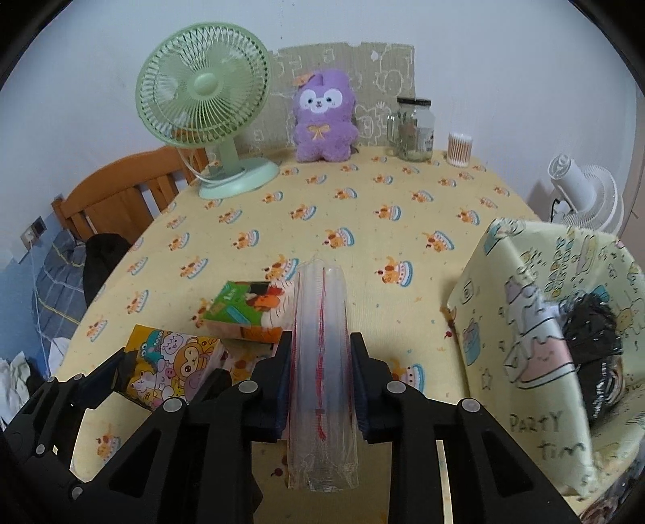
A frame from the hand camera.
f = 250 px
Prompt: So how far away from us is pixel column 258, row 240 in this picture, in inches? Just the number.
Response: 12

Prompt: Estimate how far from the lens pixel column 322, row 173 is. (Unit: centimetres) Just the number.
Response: 44

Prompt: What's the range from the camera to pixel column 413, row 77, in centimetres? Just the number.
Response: 41

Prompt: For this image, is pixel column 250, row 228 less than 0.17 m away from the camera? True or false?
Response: false

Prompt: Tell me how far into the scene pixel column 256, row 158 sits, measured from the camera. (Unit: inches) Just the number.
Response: 20

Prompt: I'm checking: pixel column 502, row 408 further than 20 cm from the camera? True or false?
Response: false

